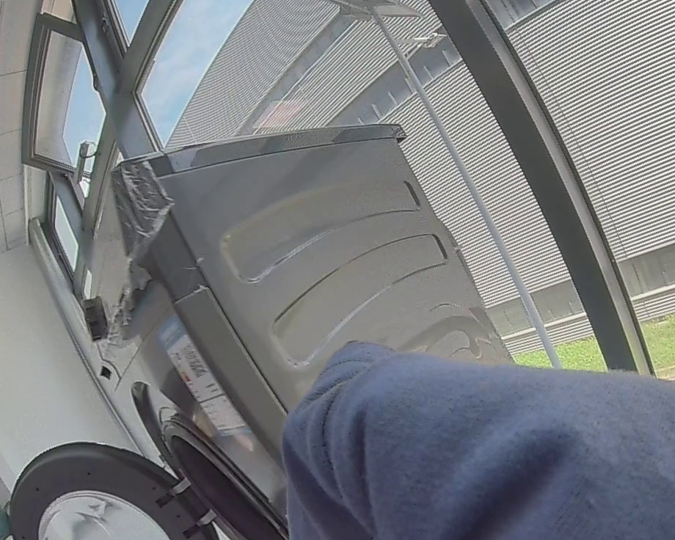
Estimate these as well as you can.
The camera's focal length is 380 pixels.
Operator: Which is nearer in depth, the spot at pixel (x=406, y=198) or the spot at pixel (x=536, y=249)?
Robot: spot at pixel (x=406, y=198)
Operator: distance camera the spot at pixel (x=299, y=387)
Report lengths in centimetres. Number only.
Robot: 31.4
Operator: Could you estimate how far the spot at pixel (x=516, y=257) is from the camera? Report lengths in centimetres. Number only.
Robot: 80.2
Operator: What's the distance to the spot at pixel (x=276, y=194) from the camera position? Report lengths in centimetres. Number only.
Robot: 37.5
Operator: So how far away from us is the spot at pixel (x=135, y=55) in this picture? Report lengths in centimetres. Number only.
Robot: 166.4
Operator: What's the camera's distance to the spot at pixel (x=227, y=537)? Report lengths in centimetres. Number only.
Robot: 64.7
